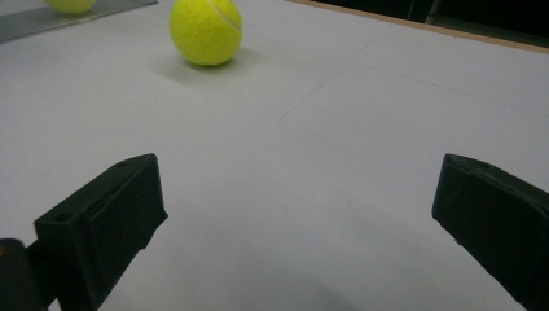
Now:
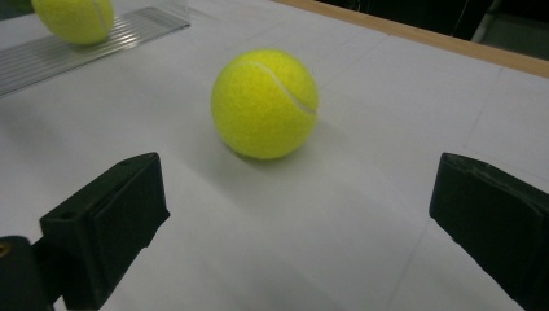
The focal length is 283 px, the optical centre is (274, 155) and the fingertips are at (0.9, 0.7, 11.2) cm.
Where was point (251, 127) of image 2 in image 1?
[194, 31]
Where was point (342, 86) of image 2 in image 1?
[272, 34]
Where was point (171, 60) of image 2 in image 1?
[142, 22]
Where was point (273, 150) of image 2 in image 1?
[211, 50]
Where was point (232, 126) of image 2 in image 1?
[182, 32]
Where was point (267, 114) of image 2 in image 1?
[203, 21]
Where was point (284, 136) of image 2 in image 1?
[216, 38]
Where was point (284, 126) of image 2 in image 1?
[215, 30]
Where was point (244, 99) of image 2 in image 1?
[188, 12]
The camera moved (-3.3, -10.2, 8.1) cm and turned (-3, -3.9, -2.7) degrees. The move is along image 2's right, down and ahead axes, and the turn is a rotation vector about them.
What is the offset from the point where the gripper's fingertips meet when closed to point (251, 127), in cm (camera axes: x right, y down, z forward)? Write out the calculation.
Same point in image 1: (194, 31)
Lens distortion: small
Corrected for the turn = (194, 31) rotated by (3, 3.9, 2.7) degrees = (219, 12)
Disparity in y = 12 − 127 = -115 px
Pixels from centre = 12 − 155 = -143 px
Depth = (focal length × move down − pixels from centre × move ahead) / disparity = (283 × (-10.2) − (-143) × 8.1) / (-115) = (-2886.6 − (-1158.3)) / (-115) = -1728.3 / (-115) = 15.0 cm
Right of the camera = (x − centre x) × depth / focal length = (251 − 274) × 15.0 / 283 = -1.2 cm
Down from the camera = (y − centre y) × depth / focal length = (127 − 155) × 15.0 / 283 = -1.5 cm
From the fingertips = (right, down, depth) − fingertips = (-1.2, -1.5, 15.0) − (0.9, 0.7, 11.2) = (-2.1, -2.2, 3.8) cm
Is that point where the fingertips would close? no
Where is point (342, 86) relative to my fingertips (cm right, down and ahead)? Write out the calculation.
Same point in image 1: (272, 34)
Lens distortion: small
Corrected for the turn = (272, 34) rotated by (3, 3.9, 2.7) degrees = (298, 16)
Disparity in y = 16 − 86 = -70 px
Pixels from centre = 16 − 155 = -139 px
Depth = (focal length × move down − pixels from centre × move ahead) / disparity = (283 × (-10.2) − (-139) × 8.1) / (-70) = (-2886.6 − (-1125.9)) / (-70) = -1760.7 / (-70) = 25.2 cm
Right of the camera = (x − centre x) × depth / focal length = (342 − 274) × 25.2 / 283 = 6.1 cm
Down from the camera = (y − centre y) × depth / focal length = (86 − 155) × 25.2 / 283 = -6.1 cm
From the fingertips = (right, down, depth) − fingertips = (6.1, -6.1, 25.2) − (0.9, 0.7, 11.2) = (5.2, -6.8, 14.0) cm
Is that point where the fingertips would close? no
